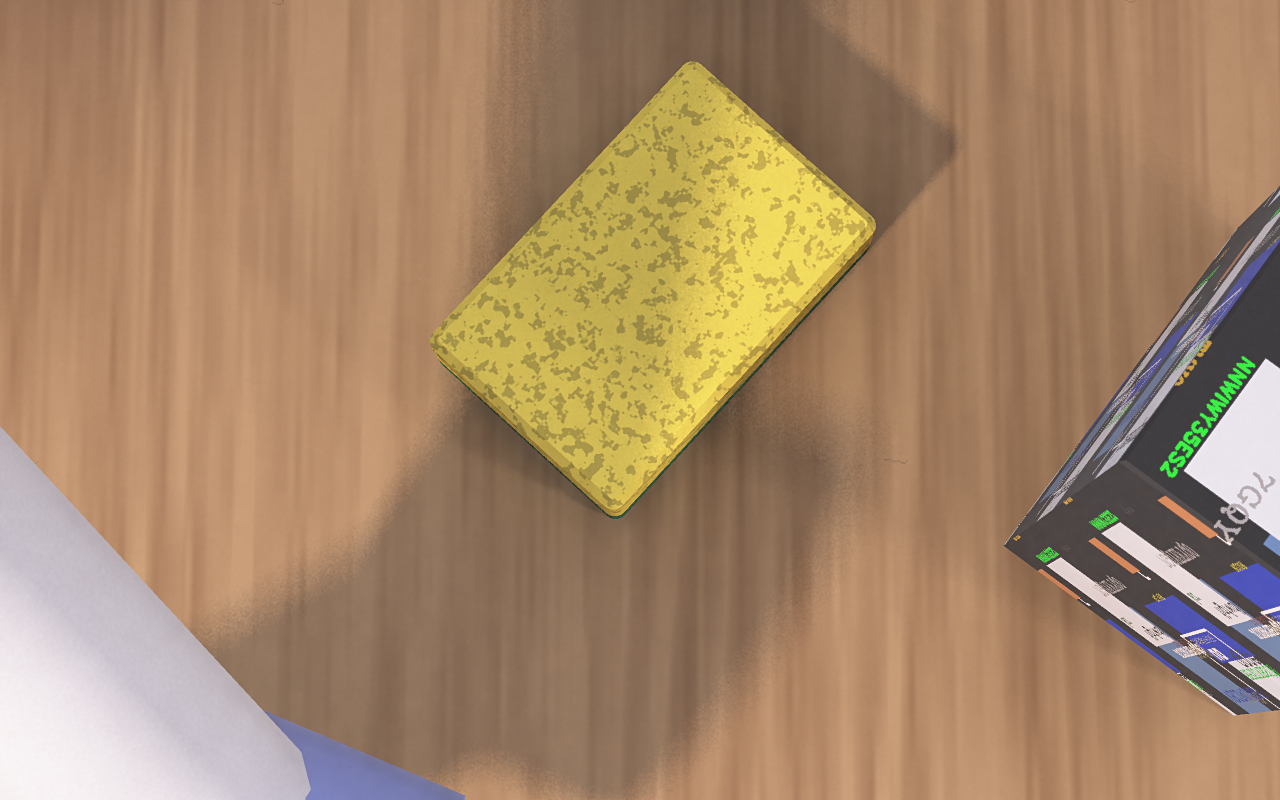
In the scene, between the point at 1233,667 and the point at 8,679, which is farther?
the point at 1233,667

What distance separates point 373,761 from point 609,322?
120mm

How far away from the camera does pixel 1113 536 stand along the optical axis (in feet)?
1.761

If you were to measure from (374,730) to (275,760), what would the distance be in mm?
113

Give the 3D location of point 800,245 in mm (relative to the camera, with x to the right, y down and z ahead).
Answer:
(35, -34, 625)

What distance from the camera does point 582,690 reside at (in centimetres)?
63.8

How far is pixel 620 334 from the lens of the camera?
0.623m

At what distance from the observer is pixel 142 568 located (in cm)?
64.3

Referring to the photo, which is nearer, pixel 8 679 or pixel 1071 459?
pixel 8 679

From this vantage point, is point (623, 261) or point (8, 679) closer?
point (8, 679)

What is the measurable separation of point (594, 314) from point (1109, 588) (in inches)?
4.96

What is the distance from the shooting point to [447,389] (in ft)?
2.126

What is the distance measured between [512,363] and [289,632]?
81 mm

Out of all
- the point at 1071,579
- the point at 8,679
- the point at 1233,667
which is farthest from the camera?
the point at 1071,579

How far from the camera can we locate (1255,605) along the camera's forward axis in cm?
50.3

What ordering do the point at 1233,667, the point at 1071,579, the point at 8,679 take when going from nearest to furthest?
the point at 8,679 → the point at 1233,667 → the point at 1071,579

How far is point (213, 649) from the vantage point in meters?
0.641

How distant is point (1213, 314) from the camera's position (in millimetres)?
508

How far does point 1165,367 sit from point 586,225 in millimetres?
148

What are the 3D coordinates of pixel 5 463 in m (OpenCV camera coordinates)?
(-0.103, 0.010, 0.461)

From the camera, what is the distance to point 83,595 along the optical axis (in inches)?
18.73

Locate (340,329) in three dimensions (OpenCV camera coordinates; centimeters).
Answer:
(-6.8, -1.6, 65.0)

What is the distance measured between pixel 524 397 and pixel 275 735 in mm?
117
